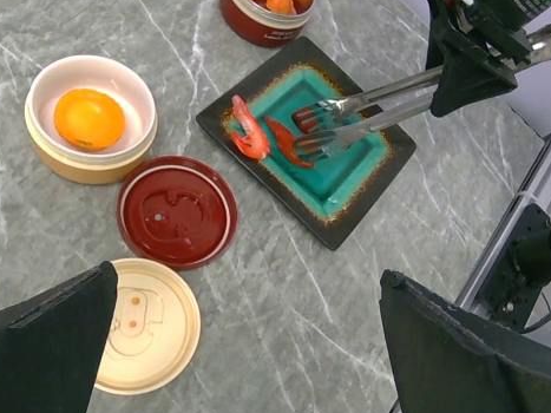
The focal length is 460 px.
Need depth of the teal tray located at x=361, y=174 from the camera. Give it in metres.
~0.556 metres
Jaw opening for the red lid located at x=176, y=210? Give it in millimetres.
~120 millimetres
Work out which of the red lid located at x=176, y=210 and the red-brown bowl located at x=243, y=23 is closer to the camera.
the red lid
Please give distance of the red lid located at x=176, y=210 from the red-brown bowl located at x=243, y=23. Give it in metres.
~0.258 metres
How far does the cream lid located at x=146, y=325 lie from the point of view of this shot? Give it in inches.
~16.3 inches
